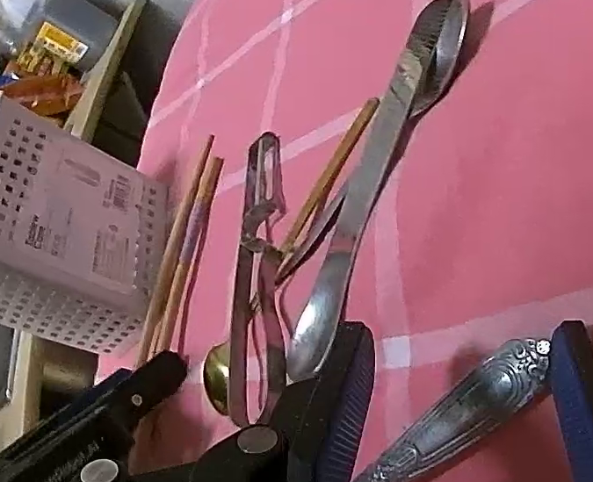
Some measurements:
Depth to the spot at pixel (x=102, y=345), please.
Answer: 12.5 inches.
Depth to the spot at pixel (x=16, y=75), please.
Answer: 36.0 inches.
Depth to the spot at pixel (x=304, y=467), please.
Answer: 3.1 inches.
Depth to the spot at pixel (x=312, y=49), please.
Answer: 10.5 inches.
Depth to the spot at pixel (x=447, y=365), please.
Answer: 5.4 inches.
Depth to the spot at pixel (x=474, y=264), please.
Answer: 5.5 inches.
